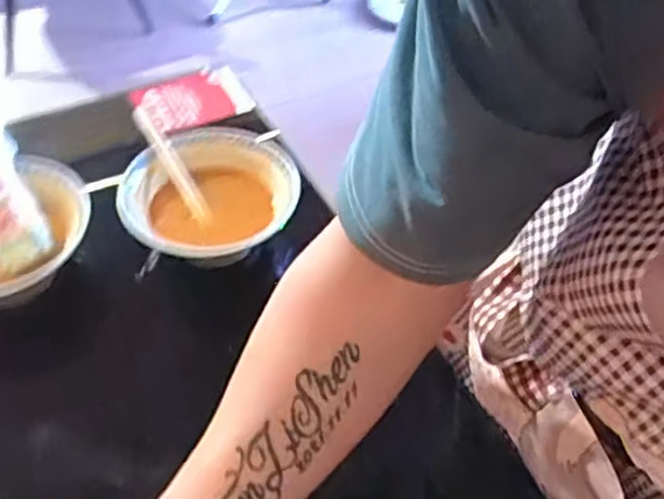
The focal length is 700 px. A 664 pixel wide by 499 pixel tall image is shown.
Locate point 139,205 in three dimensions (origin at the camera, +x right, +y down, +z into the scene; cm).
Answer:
(-20.4, -4.6, 74.3)

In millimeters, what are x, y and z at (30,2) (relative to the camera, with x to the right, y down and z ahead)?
(-1079, -883, 2518)

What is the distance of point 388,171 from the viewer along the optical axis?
0.352 meters

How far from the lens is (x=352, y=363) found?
390 millimetres

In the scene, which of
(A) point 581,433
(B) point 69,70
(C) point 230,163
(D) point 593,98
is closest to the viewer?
(D) point 593,98

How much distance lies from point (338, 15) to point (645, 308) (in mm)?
2436

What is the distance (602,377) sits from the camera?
395 mm

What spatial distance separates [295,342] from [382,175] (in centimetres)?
10.8

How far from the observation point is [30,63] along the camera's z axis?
2.449 m

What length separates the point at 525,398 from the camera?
0.523m

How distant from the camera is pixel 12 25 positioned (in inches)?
93.70

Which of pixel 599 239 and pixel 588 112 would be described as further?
pixel 599 239

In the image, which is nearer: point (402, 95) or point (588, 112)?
point (588, 112)

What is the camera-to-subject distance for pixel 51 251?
69.9 cm

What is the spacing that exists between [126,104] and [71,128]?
81 millimetres

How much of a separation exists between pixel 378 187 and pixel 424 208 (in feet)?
0.117

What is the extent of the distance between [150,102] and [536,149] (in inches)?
28.95

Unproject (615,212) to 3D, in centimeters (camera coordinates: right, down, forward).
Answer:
(13.7, -1.8, 33.9)

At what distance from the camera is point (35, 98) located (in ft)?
7.917

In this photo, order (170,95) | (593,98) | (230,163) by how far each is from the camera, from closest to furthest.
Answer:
(593,98) < (230,163) < (170,95)

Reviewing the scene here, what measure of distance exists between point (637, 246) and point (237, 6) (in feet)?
7.426

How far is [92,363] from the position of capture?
782 millimetres

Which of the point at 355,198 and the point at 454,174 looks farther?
the point at 355,198
